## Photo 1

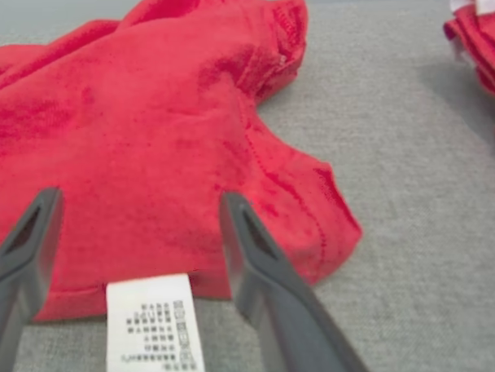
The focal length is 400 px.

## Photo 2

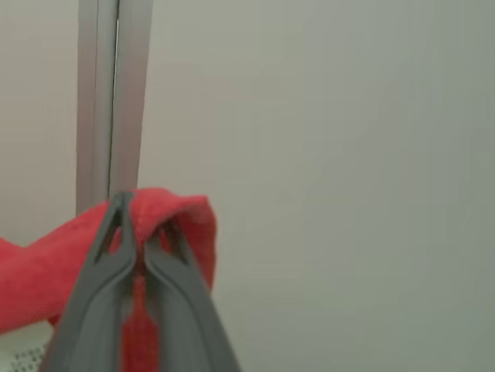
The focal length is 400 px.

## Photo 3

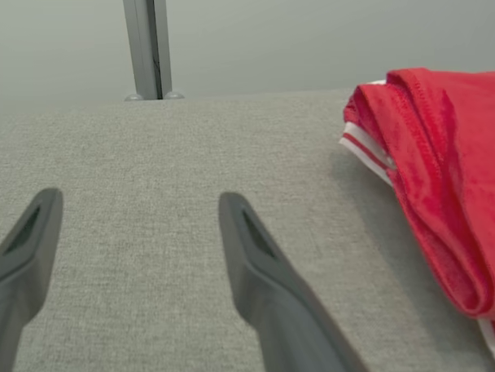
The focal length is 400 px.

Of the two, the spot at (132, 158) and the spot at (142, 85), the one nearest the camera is the spot at (132, 158).
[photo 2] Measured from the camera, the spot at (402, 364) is fifty-five centimetres away.
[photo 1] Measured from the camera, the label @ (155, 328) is eleven centimetres away.
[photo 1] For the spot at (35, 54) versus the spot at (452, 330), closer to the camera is the spot at (452, 330).
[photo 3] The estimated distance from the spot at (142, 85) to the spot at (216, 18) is seventeen centimetres.
